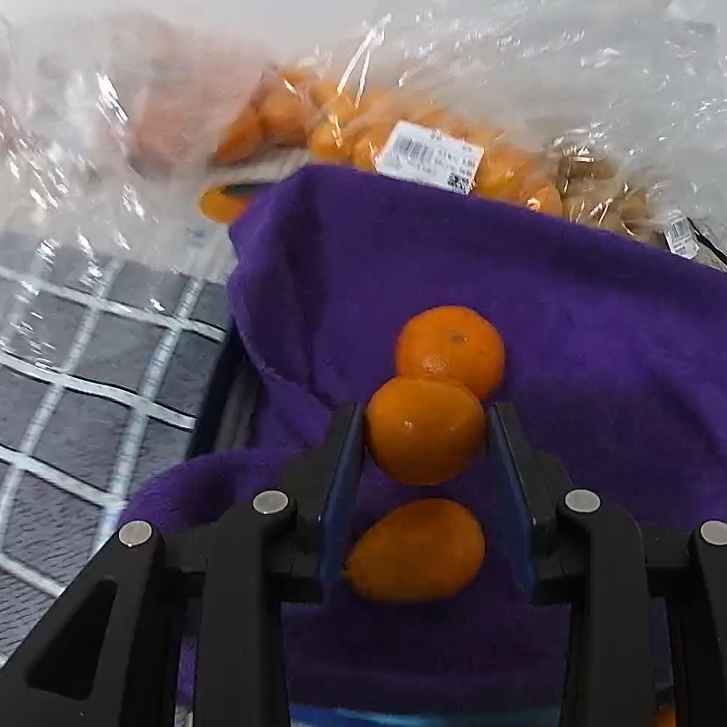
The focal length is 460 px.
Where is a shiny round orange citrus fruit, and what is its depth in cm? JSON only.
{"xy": [445, 341], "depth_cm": 16.3}
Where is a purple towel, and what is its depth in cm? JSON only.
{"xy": [639, 355], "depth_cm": 22.4}
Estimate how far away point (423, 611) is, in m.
0.122
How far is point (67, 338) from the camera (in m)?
0.150
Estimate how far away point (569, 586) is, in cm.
6.3
